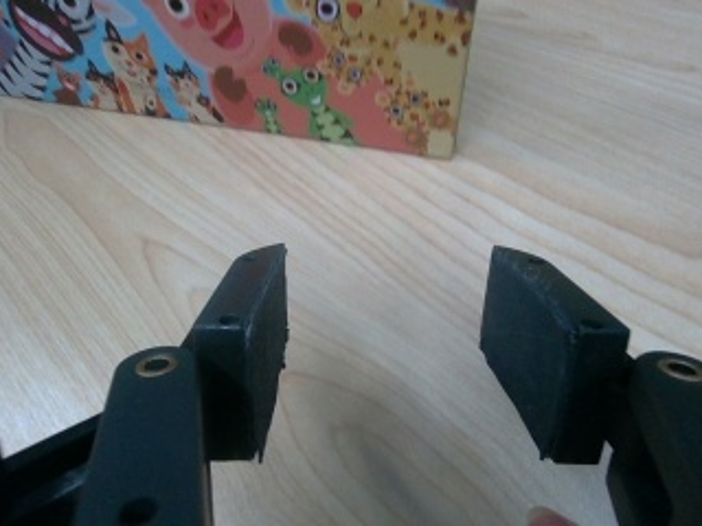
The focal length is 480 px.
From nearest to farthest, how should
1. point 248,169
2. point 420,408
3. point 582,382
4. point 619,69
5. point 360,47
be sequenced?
point 582,382 → point 420,408 → point 360,47 → point 248,169 → point 619,69

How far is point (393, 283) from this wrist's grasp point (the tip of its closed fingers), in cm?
4.6

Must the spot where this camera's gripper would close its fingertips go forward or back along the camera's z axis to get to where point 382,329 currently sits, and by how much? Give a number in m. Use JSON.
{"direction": "forward", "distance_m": 0.035}

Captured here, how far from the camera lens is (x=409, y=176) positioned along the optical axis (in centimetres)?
18.6

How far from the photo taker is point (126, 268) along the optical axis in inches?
6.57

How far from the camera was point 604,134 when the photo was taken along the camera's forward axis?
194mm

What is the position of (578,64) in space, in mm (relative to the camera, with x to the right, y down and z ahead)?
(106, -93, 224)

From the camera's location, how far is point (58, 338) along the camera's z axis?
152mm

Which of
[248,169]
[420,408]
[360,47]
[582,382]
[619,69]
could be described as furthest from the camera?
[619,69]

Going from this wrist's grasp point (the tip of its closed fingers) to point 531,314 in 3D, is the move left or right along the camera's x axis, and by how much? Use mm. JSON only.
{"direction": "right", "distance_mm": 25}

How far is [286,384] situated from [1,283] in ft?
0.369

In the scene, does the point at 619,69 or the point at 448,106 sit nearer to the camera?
the point at 448,106

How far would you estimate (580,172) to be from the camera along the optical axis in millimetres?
183

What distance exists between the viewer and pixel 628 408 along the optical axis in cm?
6.8

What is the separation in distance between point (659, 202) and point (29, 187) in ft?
0.805

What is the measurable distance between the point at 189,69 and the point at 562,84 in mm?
163

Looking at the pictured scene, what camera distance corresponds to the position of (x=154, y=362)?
7.0cm

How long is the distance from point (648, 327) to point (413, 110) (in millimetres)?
106

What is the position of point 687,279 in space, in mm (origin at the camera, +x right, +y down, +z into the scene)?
(107, 5, 153)

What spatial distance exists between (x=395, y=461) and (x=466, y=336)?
4.3 cm

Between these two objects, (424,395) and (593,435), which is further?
(424,395)

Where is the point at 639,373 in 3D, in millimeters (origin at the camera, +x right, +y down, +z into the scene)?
(40, 15, 67)

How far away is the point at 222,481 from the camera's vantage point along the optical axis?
0.409ft

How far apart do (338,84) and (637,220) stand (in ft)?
0.385

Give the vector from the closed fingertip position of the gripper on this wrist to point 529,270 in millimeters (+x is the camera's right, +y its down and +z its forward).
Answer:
(27, -5, -24)

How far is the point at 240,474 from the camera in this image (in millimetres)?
126
